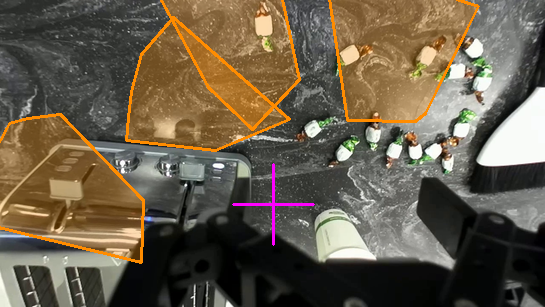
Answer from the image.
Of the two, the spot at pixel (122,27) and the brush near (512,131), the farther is the brush near (512,131).
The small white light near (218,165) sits 16.7 inches from the camera.
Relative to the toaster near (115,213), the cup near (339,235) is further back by 5.2 inches.
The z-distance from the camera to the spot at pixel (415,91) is 17.8 inches.
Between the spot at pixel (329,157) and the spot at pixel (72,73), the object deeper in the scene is the spot at pixel (329,157).
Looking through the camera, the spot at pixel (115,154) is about 16.4 inches away.
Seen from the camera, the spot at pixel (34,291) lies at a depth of 13.9 inches.
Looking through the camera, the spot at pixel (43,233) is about 12.7 inches away.
